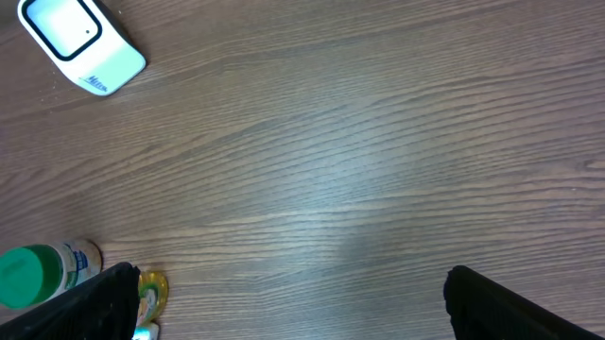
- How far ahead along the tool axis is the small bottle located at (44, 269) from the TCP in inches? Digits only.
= 7.3
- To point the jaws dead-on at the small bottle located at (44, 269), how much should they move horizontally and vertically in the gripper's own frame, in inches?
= left: 11.2, down: 6.7
